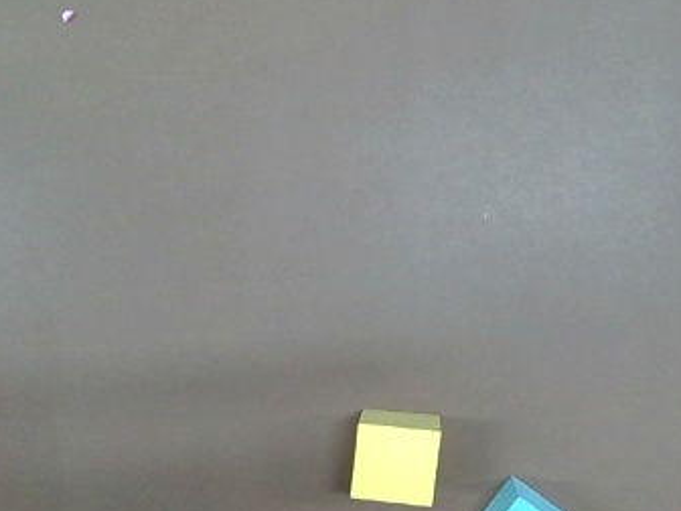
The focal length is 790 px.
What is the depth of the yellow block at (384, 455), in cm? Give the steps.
True size ≈ 6.1 cm
Opposite edges: (355, 452), (436, 461)
Size in the image = √((436 - 355)² + (461 - 452)²) = 81 px
Distance from the camera = focal length · true size / size in the image = 790 · 6.1 / 81 = 59.5 cm
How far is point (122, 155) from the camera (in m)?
0.631
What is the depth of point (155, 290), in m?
0.643
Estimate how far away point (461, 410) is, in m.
0.651
